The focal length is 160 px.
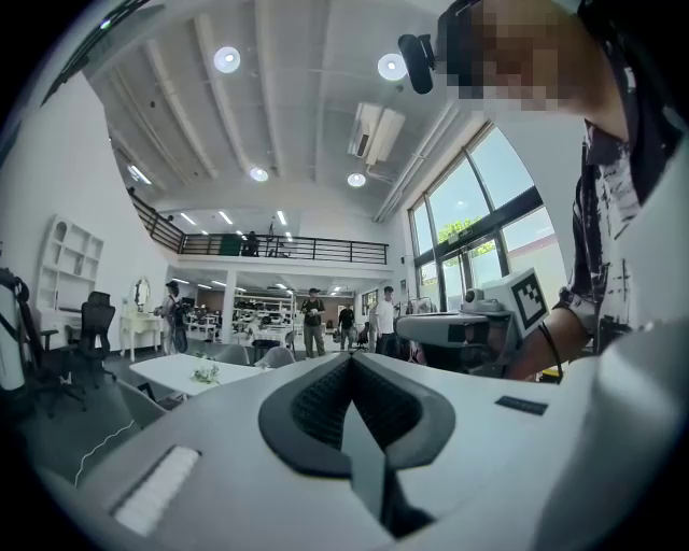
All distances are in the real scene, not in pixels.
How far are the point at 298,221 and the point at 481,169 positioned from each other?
18.892ft

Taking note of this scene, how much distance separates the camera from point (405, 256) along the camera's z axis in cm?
486.5

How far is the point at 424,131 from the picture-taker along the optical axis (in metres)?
3.101

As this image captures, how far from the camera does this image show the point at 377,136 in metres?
3.379

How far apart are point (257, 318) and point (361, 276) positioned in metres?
3.681

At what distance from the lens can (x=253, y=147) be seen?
4138 mm

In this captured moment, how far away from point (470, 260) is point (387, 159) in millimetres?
3733

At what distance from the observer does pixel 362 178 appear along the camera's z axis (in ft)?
15.048

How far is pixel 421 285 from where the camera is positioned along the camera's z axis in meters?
4.554

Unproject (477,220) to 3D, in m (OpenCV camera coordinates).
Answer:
(2.623, -1.081, 2.667)

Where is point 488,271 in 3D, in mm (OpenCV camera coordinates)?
(2652, -35, 2490)

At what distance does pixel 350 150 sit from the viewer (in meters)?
4.033

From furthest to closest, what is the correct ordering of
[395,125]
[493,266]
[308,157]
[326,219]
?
[326,219] → [308,157] → [395,125] → [493,266]

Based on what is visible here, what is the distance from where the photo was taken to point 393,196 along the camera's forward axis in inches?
193.06

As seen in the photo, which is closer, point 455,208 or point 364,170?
point 455,208

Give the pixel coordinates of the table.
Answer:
[182,372]

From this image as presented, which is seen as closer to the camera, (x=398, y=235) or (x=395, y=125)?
(x=395, y=125)

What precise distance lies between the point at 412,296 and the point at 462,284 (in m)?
1.667
